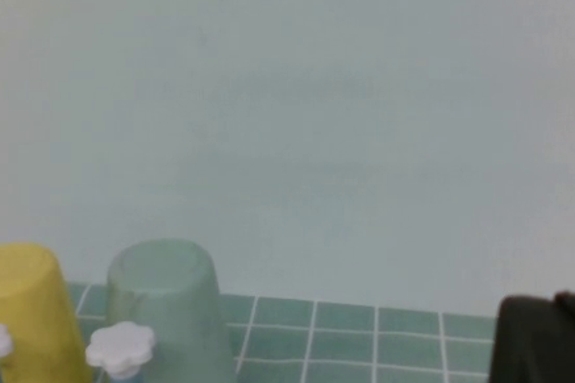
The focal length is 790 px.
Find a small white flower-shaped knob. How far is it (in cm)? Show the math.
Pixel: (121, 348)
Edges: (91, 341), (151, 358)
Apparent size = sqrt((151 - 91)**2 + (358 - 341)**2) = 62 px
True size ~ 2.7 cm
Depth = focal length * true size / apparent size = 790 * 2.7 / 62 = 34.4 cm
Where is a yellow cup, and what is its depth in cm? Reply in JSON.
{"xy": [9, 284], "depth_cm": 38.8}
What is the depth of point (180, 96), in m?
0.546
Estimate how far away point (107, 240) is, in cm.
61.2
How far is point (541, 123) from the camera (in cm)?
49.4
